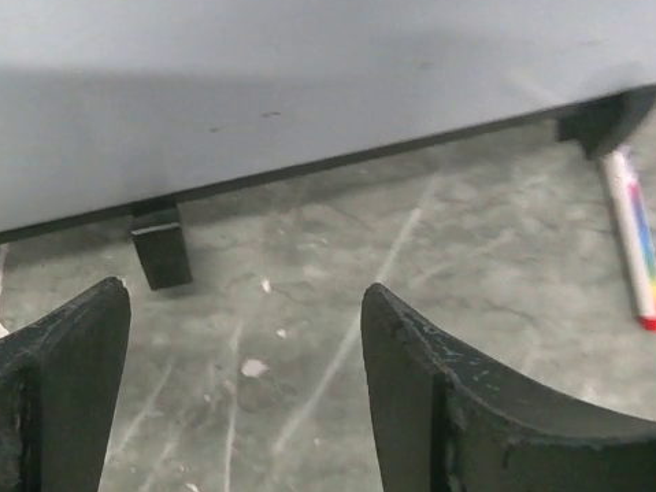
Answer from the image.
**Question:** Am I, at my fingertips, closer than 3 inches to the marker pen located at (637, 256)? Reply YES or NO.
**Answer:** NO

